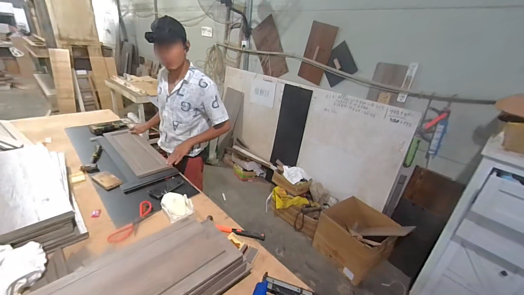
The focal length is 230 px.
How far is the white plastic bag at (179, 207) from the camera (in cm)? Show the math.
Edges: (168, 192), (180, 220)
Physical size parallel to the image plane ≈ 13.7 cm
Apparent size = √((180 − 168)² + (220 − 192)²) = 30 px
Distance from the camera = focal length × physical size / apparent size = 230 × 13.7 / 30 = 105.0 cm
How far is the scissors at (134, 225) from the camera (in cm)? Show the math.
Edges: (151, 202), (111, 243)
Physical size parallel to the image plane ≈ 23.7 cm
Apparent size = √((151 − 111)² + (243 − 202)²) = 57 px
Distance from the camera = focal length × physical size / apparent size = 230 × 23.7 / 57 = 95.6 cm
